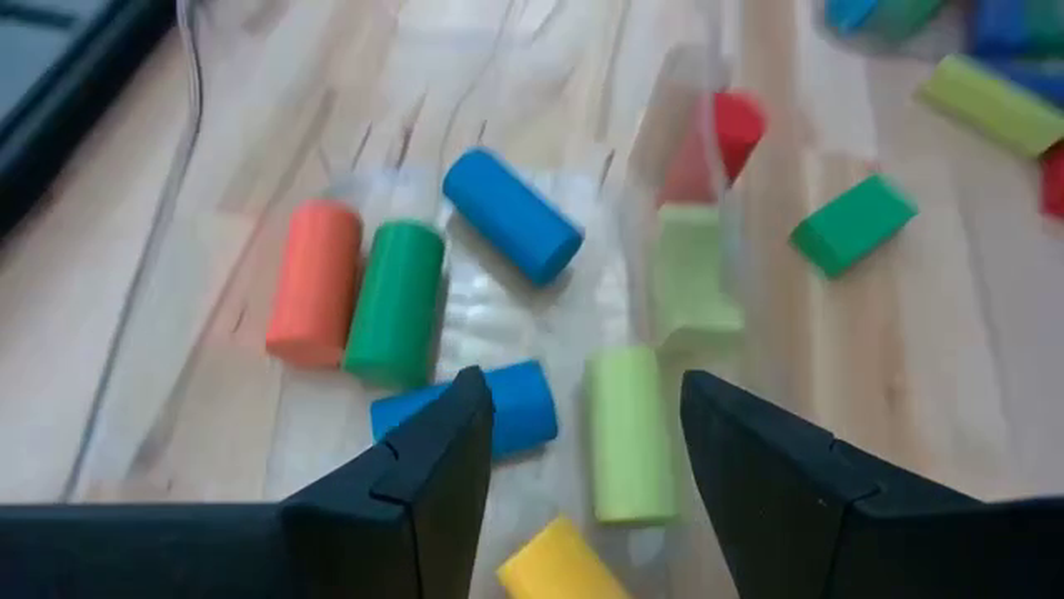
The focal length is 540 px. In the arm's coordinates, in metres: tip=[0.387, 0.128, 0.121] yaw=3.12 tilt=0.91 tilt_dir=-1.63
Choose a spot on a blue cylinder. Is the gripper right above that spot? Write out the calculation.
Blue cylinder: at (501, 205)
Where the gripper would land: (551, 511)
Gap right in the image: about -0.022 m
Gap up in the image: about 0.115 m
Image right, in the arm's axes = (cos(yaw), sin(yaw)) = (cos(3.12), sin(3.12)) = (-1.000, 0.022)
Image up, in the arm's axes = (-sin(yaw), cos(yaw)) = (-0.022, -1.000)
Move = gap right * image right + gap up * image up = -0.022 * (-1.000, 0.022) + 0.115 * (-0.022, -1.000) = (0.019, -0.115) m
Goal = tip + move = (0.387, 0.128) + (0.019, -0.115) = (0.406, 0.013) m
Distance to move = sqrt(0.019^2 + (-0.115)^2) = 0.117 m
Lined up (within 0.02 m)? 0.117 >= 0.02, so no
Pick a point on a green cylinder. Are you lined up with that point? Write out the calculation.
Green cylinder: at (393, 325)
Where the gripper would land: (551, 511)
Gap right in the image: about -0.060 m
Gap up in the image: about 0.057 m
Image right, in the arm's axes = (cos(yaw), sin(yaw)) = (cos(3.12), sin(3.12)) = (-1.000, 0.022)
Image up, in the arm's axes = (-sin(yaw), cos(yaw)) = (-0.022, -1.000)
Move = gap right * image right + gap up * image up = -0.060 * (-1.000, 0.022) + 0.057 * (-0.022, -1.000) = (0.059, -0.058) m
Goal = tip + move = (0.387, 0.128) + (0.059, -0.058) = (0.446, 0.070) m
Distance to move = sqrt(0.059^2 + (-0.058)^2) = 0.083 m
Lined up (within 0.02 m)? 0.083 >= 0.02, so no
